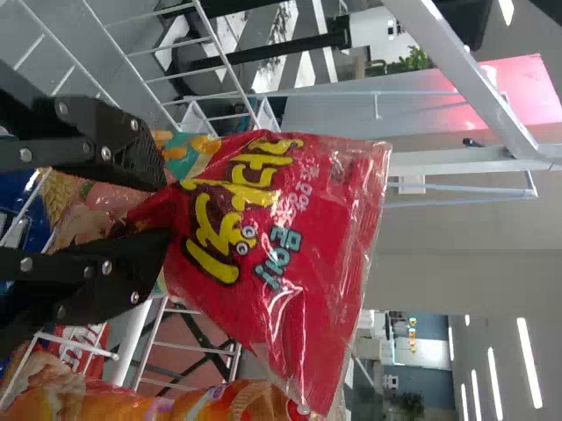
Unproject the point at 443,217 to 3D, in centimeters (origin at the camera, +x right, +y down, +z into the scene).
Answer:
(66.3, 4.0, 143.9)

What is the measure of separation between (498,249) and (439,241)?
21.0 centimetres

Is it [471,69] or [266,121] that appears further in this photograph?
[266,121]

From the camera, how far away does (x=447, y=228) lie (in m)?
1.418

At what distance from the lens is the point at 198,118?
1954 millimetres

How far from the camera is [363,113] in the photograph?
1912mm

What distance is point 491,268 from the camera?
144.5 cm

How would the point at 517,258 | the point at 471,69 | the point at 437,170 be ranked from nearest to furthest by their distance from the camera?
the point at 471,69 → the point at 437,170 → the point at 517,258

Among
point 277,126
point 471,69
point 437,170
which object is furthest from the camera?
point 277,126

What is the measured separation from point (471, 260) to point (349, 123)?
0.959 meters

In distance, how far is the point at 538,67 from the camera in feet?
6.310

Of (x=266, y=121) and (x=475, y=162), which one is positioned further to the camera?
(x=266, y=121)

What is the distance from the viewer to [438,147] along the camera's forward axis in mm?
1684

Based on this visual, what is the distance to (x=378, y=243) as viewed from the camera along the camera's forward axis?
150.7 centimetres

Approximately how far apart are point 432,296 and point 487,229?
573 millimetres

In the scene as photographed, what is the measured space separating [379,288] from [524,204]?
2.536ft

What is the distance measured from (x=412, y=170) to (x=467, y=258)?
1.308 m

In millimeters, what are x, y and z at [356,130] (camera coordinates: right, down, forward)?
(390, -431, 1900)

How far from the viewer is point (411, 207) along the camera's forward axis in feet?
4.937

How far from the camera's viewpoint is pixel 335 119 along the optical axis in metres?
1.983

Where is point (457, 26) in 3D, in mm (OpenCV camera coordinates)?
(732, -773, 1451)

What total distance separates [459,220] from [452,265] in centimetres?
20.6

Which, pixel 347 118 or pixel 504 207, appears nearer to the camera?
pixel 504 207
